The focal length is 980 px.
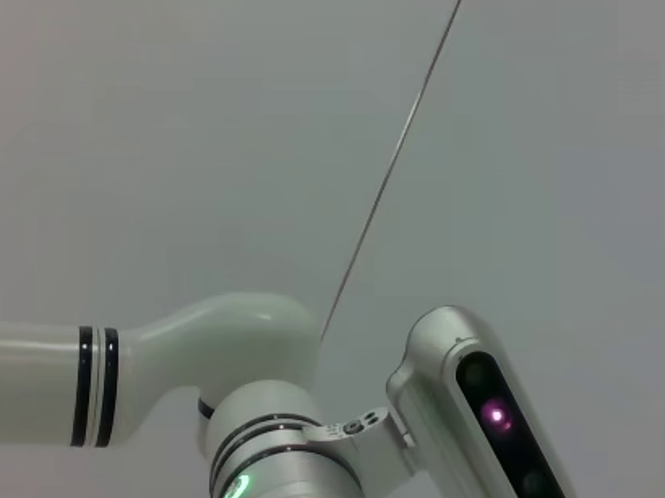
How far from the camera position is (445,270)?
85.7cm

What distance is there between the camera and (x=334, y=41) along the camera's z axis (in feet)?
2.829

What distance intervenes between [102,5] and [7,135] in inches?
5.25

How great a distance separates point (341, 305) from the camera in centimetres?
83.1

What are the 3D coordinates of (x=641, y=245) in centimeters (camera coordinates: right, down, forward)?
(28.8, -0.3, 91.1)

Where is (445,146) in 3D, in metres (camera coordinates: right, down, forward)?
(0.100, -0.090, 0.872)

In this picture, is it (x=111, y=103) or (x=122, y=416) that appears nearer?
(x=122, y=416)

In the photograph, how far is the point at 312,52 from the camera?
2.810ft

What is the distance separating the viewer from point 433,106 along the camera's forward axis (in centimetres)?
87.4

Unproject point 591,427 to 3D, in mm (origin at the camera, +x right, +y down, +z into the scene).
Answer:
(233, 161, 874)

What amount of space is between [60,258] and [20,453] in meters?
0.154

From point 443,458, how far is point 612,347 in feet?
1.541

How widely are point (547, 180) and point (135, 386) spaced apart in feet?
1.753

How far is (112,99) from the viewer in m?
0.816

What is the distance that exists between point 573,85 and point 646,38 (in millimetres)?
93

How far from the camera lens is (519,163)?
2.912ft

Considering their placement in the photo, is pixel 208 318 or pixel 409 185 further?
pixel 409 185

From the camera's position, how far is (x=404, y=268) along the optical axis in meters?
0.848

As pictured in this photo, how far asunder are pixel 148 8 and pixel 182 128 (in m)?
0.104

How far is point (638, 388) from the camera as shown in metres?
0.892

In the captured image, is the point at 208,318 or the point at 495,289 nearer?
the point at 208,318
